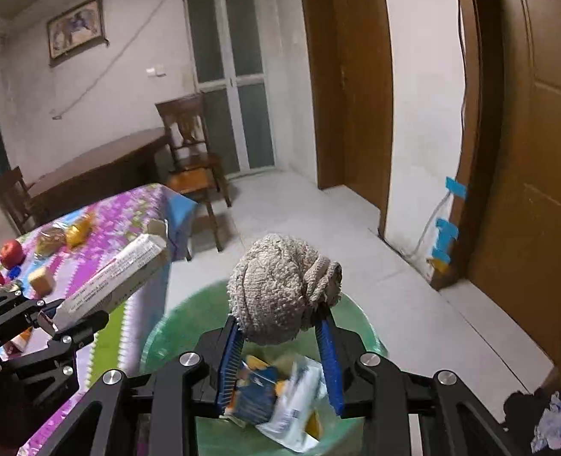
Determine the distance from pixel 341,186 to pixel 285,78.
1: 0.56m 2: 1.19m
2
Determine the distance from pixel 107,402 to pixel 425,355.
1: 1.16m 2: 0.56m
1
Determine the distance from pixel 284,82 to pixel 395,139.
1: 0.82m 2: 1.54m
2
How far from the camera would you say pixel 341,186 is?
1: 2.29m 2: 9.75m 3: 4.72m
1
Does pixel 338,97 or pixel 395,139 sit farther from the camera?
1: pixel 338,97 2: pixel 395,139
1
Depth of pixel 425,355 from the viewer?
1: 1.56m 2: 0.88m
2
